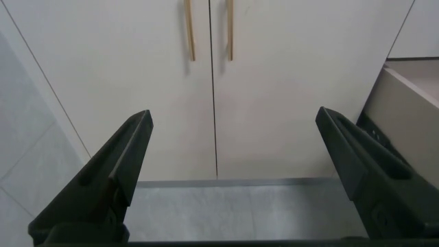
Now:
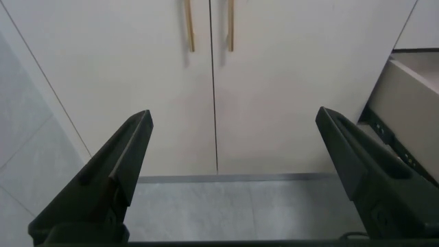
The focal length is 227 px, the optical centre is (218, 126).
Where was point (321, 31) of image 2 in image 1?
[317, 41]
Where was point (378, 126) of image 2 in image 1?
[374, 132]
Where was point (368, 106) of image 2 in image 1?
[364, 112]
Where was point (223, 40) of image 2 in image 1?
[222, 50]
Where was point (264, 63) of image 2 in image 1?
[262, 71]
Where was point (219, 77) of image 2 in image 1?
[218, 85]
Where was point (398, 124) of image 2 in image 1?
[393, 131]
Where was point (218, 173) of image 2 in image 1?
[218, 177]
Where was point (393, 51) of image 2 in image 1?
[387, 59]
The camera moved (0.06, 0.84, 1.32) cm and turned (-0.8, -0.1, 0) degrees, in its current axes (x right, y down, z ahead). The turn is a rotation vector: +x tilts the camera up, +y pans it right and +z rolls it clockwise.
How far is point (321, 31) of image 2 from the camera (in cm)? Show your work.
In image 1: (317, 41)
Lens distortion: small
With the camera's turn undone = (317, 41) rotated by (0.8, 0.1, 0) degrees = (318, 37)
Shift in y = 37 - 31 = 6 px, too small to triangulate
Estimated depth ≈ 45.3 cm
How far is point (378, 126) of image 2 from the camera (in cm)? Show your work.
In image 1: (374, 132)
Lens distortion: small
With the camera's turn undone = (374, 132) rotated by (0.8, 0.1, 0) degrees = (375, 129)
Shift in x = 375 - 378 = -3 px, too small to triangulate
Estimated depth ≈ 56.2 cm
